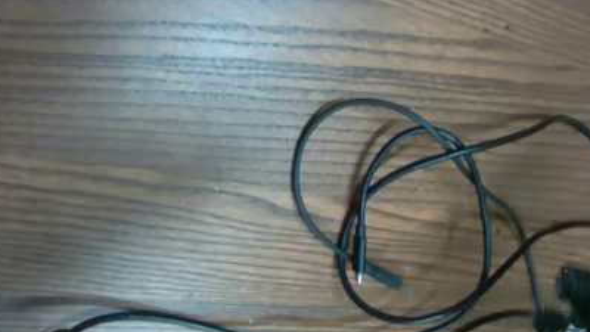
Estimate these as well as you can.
how much behind the surface at (472, 22) is the surface at (527, 258)
57 millimeters
Distance, the surface at (472, 22) to the surface at (500, 75)?
43 millimeters
dist the surface at (322, 196) to the surface at (258, 58)?
91 millimeters
what depth is the surface at (384, 59) at
292 millimeters
